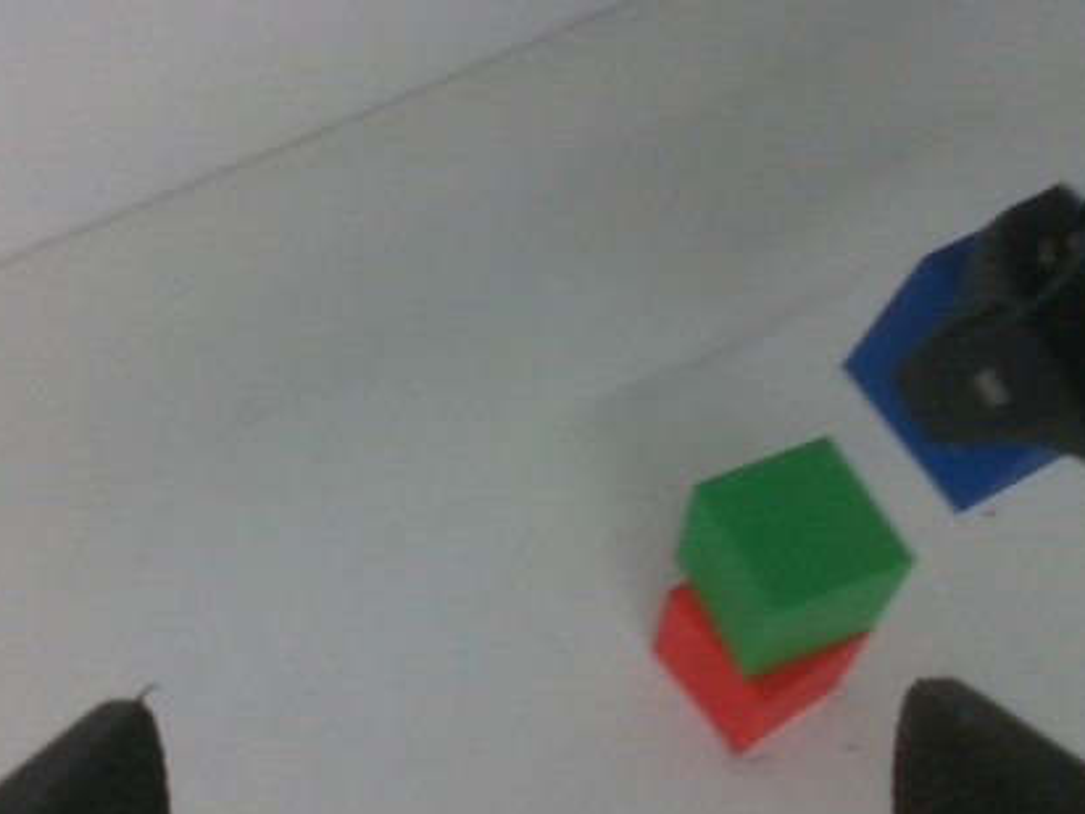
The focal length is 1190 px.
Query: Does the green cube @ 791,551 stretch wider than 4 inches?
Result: no
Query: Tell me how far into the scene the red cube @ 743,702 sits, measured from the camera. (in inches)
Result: approximately 16.3 inches
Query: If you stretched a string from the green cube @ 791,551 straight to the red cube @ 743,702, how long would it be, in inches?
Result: approximately 2.8 inches
